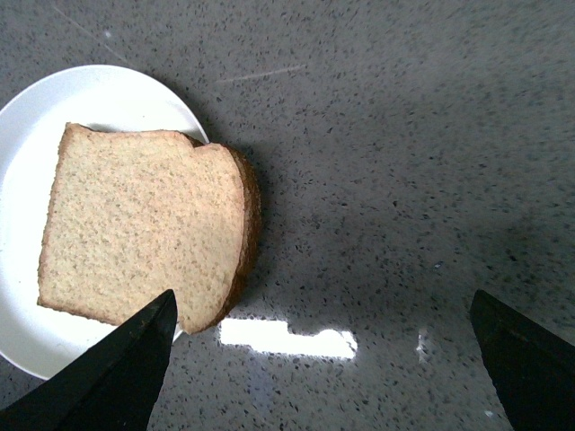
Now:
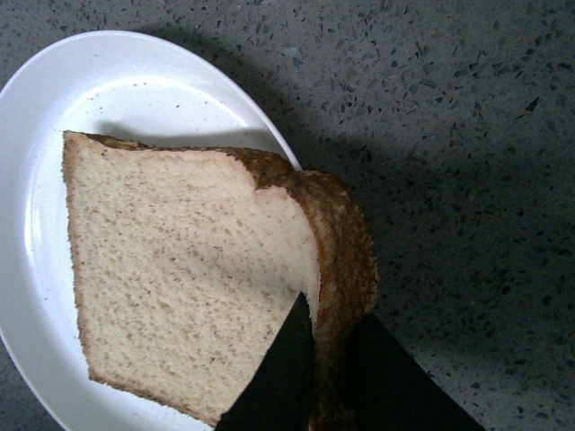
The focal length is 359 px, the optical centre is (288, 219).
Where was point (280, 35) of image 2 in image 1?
[211, 85]
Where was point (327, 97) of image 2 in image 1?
[232, 119]
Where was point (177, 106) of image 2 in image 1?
[143, 116]
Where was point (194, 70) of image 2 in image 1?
[159, 93]
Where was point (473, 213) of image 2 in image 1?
[302, 183]
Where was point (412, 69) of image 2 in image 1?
[276, 109]
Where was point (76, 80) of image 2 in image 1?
[79, 92]
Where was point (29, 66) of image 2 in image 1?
[51, 78]
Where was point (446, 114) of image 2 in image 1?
[291, 132]
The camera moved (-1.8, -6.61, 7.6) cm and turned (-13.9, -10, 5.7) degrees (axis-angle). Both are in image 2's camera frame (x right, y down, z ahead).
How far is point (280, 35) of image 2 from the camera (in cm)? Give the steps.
In image 1: (211, 85)
Lens distortion: small
Corrected for the turn = (211, 85) rotated by (13.9, 10, -5.7) degrees = (251, -14)
Disparity in y = -14 − 35 = -49 px
Pixels from centre = -14 − 219 = -233 px
Depth = (focal length × move down − pixels from centre × move ahead) ÷ disparity = (359 × (-6.61) − (-233) × 7.6) ÷ (-49) = (-2372.99 − (-1770.8)) ÷ (-49) = -602.19 ÷ (-49) = 12.3 cm
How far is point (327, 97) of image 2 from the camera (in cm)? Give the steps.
In image 1: (232, 119)
Lens distortion: small
Corrected for the turn = (232, 119) rotated by (13.9, 10, -5.7) degrees = (278, 22)
Disparity in y = 22 − 97 = -75 px
Pixels from centre = 22 − 219 = -197 px
Depth = (focal length × move down − pixels from centre × move ahead) ÷ disparity = (359 × (-6.61) − (-197) × 7.6) ÷ (-75) = (-2372.99 − (-1497.2)) ÷ (-75) = -875.79 ÷ (-75) = 11.7 cm
